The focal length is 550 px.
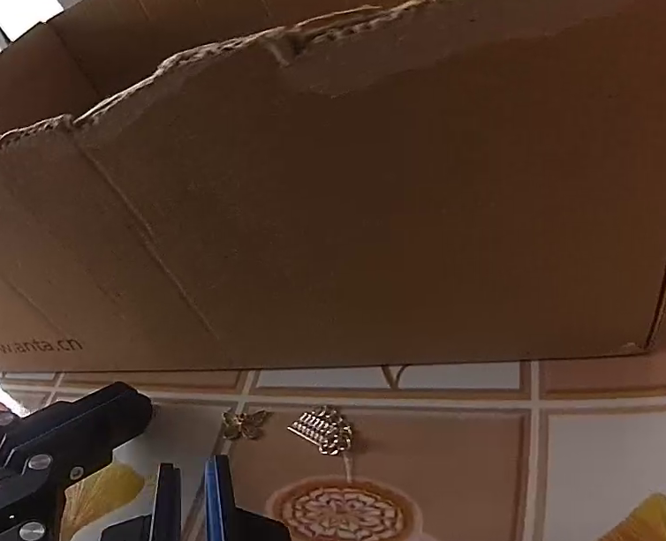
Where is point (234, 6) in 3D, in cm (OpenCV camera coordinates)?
(-4.9, -16.1, 29.8)

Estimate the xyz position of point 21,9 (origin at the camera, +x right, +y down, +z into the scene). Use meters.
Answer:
(-0.953, -0.923, 1.451)

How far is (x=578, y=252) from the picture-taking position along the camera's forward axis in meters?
0.123

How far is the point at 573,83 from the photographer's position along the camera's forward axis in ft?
0.305

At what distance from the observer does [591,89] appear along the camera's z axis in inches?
3.66

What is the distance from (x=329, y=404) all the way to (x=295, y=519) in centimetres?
3.8

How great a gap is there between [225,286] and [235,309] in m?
0.010

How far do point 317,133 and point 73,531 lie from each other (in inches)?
5.96

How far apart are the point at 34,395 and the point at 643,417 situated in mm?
237

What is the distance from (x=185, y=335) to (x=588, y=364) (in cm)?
13.1

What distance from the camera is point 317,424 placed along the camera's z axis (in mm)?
163

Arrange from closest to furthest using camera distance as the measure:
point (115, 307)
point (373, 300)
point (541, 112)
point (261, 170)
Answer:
point (541, 112) → point (261, 170) → point (373, 300) → point (115, 307)

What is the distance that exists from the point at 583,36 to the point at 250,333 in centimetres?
12.7

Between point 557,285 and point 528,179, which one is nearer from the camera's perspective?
point 528,179

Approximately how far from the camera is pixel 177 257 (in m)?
0.146

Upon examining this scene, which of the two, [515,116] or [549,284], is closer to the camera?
[515,116]

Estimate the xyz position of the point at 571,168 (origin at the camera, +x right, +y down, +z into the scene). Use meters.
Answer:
(0.052, -0.023, 0.107)

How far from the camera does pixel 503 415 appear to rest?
0.486 ft

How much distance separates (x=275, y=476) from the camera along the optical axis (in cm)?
15.4

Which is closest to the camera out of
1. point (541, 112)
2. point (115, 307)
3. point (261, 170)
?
point (541, 112)

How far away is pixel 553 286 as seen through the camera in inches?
5.23

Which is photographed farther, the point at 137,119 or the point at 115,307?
the point at 115,307

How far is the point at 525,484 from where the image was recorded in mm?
131
